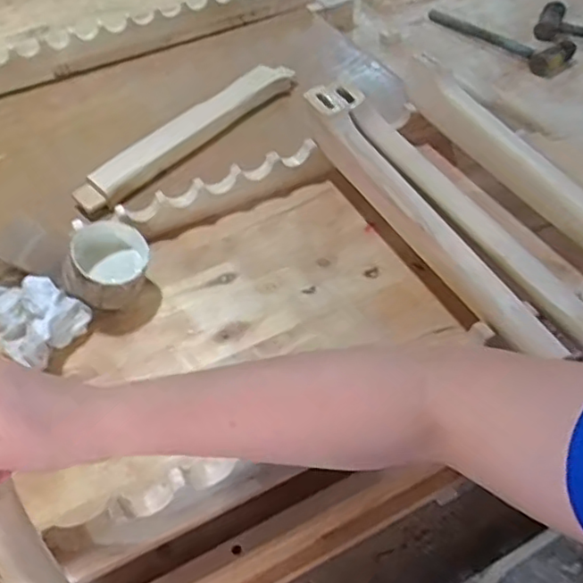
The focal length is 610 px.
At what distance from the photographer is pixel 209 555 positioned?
58.8 centimetres

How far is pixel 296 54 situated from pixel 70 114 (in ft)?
1.304

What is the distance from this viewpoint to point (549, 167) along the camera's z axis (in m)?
0.639

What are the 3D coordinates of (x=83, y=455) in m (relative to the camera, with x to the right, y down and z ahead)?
(-0.128, 0.101, 0.373)

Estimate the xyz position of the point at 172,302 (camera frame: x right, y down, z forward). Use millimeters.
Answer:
(-129, 11, 656)

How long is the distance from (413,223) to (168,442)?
355mm

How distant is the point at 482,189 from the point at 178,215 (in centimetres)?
36.7

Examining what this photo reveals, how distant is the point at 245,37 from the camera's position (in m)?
1.064

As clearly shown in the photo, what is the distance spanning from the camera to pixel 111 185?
0.779 metres

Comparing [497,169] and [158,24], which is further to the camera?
[158,24]

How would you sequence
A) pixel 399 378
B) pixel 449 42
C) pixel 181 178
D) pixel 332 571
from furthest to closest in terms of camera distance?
pixel 449 42 > pixel 181 178 > pixel 332 571 > pixel 399 378

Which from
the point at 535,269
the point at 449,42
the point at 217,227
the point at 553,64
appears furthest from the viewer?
the point at 449,42

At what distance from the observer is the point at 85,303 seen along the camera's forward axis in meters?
0.628

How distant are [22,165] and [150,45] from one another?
0.334 metres

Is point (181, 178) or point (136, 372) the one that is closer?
point (136, 372)

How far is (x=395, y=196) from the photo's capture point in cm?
63.9

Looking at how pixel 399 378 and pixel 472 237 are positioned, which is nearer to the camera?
pixel 399 378

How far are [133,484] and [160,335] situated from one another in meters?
0.162

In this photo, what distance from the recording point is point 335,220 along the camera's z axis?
0.732 metres

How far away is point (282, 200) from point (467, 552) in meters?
0.440

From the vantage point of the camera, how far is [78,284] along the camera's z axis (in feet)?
1.995

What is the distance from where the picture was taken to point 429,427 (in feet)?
1.107

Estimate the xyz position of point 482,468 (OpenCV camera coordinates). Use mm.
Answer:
(99, 92, 327)
